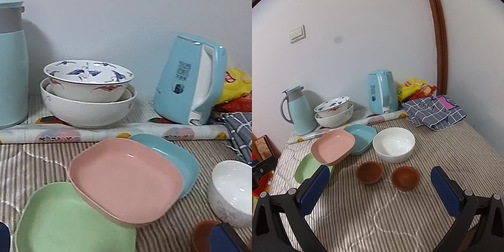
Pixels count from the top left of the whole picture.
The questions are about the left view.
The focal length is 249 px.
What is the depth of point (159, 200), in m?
0.32
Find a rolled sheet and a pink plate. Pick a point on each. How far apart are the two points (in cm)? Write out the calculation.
Rolled sheet: pixel (85, 131), depth ≈ 45.2 cm
Pink plate: pixel (126, 184), depth ≈ 35.0 cm
Difference in the image plane ≈ 10.7 cm
Depth difference = 45.2 − 35.0 = 10.2 cm
Total distance = √(difference in the image plane² + depth difference²) = √(10.7² + 10.2²) = 14.8 cm
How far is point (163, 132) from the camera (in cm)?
49.5
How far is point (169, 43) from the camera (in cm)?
58.4
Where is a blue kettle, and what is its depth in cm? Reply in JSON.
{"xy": [189, 80], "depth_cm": 50.4}
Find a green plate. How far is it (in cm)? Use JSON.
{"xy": [73, 234], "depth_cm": 30.5}
